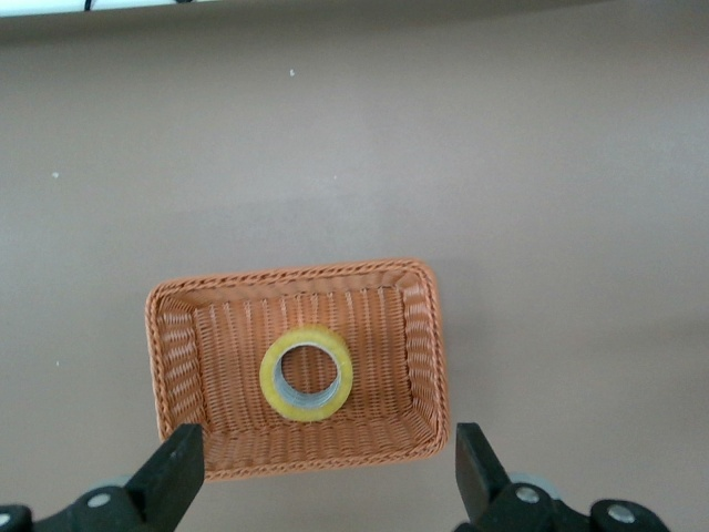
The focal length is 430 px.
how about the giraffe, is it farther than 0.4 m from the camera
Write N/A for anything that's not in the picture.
N/A
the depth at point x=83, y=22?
About 0.551 m
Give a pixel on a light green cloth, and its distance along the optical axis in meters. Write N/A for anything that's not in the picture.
N/A
